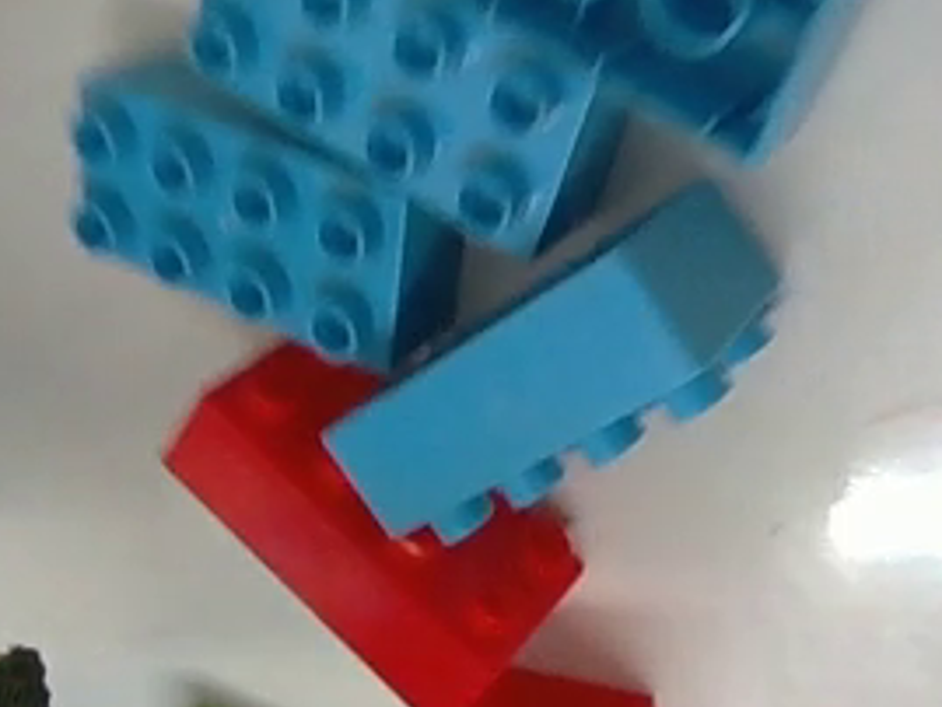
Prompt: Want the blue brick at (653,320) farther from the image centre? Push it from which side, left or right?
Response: left

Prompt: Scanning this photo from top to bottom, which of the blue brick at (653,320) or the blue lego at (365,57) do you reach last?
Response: the blue brick

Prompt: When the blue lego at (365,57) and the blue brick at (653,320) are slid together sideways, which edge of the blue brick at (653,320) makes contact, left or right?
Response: left

